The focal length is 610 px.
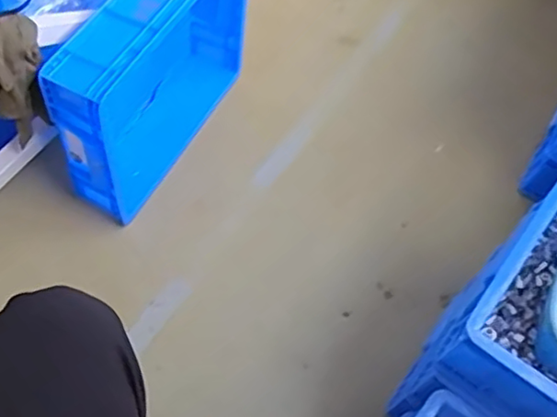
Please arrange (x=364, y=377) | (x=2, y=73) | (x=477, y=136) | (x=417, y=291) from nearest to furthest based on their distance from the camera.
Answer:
(x=2, y=73) < (x=364, y=377) < (x=417, y=291) < (x=477, y=136)

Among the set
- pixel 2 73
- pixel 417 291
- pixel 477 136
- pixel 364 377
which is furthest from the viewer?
pixel 477 136

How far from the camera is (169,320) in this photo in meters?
0.94

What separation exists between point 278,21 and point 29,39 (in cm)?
63.6

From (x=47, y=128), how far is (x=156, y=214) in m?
0.22

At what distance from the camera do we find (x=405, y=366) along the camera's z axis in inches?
36.97

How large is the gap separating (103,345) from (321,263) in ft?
2.02

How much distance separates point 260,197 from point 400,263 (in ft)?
0.84

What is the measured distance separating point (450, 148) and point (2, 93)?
78.1 centimetres

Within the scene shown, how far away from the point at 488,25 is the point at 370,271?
0.59 metres

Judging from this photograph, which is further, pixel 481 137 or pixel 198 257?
pixel 481 137

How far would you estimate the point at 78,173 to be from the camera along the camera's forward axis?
925 mm

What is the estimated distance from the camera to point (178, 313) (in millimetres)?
949

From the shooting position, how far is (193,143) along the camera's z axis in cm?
107.1

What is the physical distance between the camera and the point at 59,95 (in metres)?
0.80

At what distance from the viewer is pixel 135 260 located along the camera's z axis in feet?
3.21

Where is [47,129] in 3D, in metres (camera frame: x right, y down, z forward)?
(-0.355, -0.121, 0.915)

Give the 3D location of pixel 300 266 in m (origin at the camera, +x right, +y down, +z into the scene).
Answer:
(0.033, 0.098, 1.025)

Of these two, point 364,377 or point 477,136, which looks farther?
point 477,136

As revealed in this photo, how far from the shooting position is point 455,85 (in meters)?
1.22

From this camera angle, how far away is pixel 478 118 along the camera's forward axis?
1.20 meters

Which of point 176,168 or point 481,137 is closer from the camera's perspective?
point 176,168

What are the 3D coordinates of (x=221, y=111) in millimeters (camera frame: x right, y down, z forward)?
(-107, -175, 1128)
